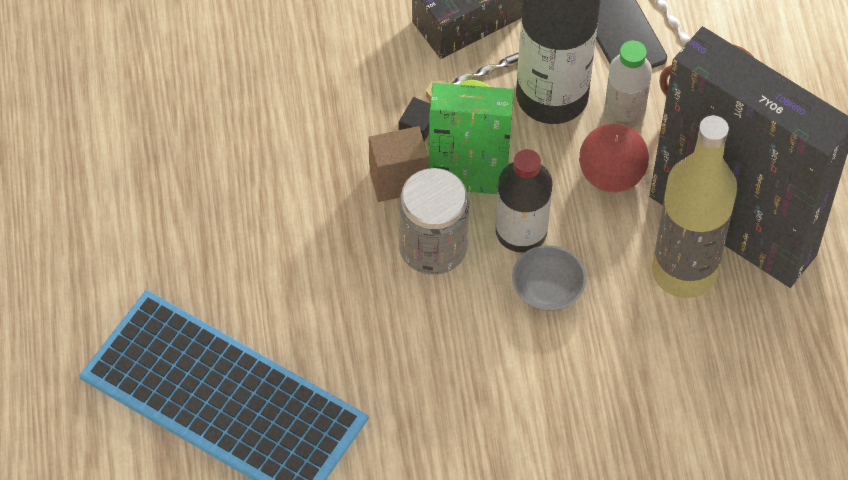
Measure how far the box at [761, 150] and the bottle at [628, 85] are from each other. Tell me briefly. Around 0.25 meters.
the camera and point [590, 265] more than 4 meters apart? no
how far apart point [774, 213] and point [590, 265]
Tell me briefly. roughly 0.23 meters
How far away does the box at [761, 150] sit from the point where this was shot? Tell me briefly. Somewhere near 2.58 meters.
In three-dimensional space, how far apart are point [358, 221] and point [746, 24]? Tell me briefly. approx 0.55 meters
